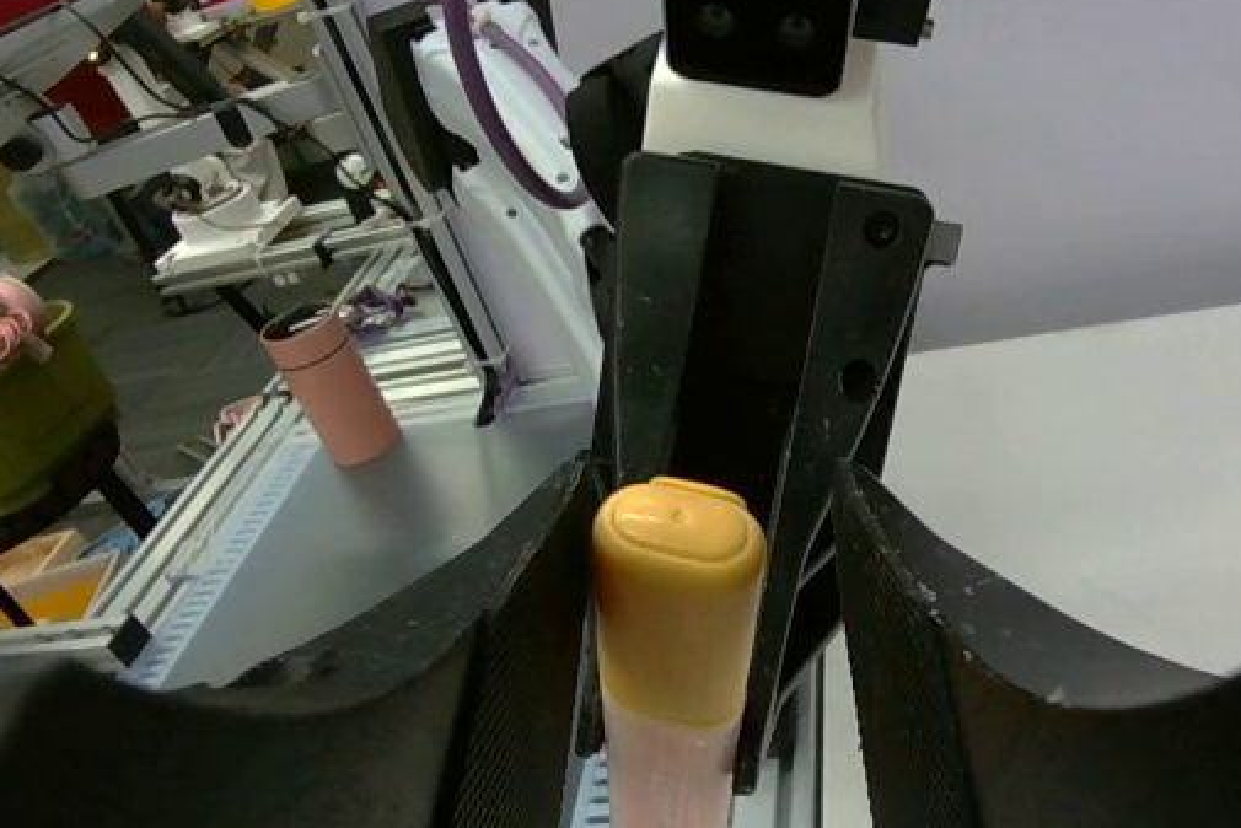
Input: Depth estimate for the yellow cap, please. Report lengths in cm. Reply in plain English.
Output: In this image, the depth of the yellow cap is roughly 12.3 cm.
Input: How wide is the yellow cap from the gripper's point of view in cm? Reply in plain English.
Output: Edge to edge, the yellow cap spans 2.2 cm.
